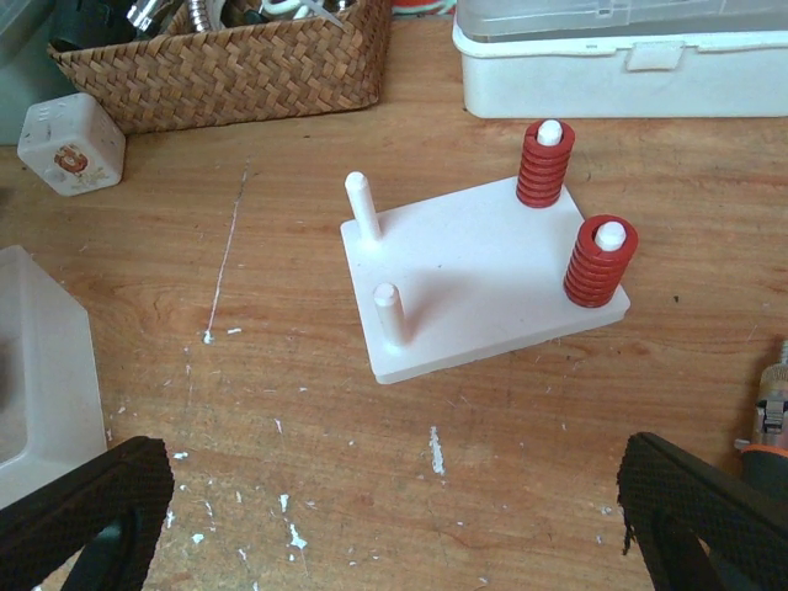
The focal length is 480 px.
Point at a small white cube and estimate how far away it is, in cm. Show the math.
Position in the image: (73, 144)
Opposite edges: (59, 99), (83, 192)
Size in the image = √((83 − 59)² + (192 − 99)²) = 96 px
True size ≈ 7.5 cm
Depth = focal length × true size / size in the image = 480 × 7.5 / 96 = 37.5 cm
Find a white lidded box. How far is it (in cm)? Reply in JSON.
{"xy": [627, 54], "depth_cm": 32.0}
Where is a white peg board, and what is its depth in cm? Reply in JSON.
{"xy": [482, 277], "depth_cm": 30.6}
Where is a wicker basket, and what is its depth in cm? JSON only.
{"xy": [221, 62], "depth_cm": 37.1}
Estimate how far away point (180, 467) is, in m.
0.29
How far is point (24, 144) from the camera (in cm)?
36.9
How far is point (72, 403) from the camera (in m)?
0.28
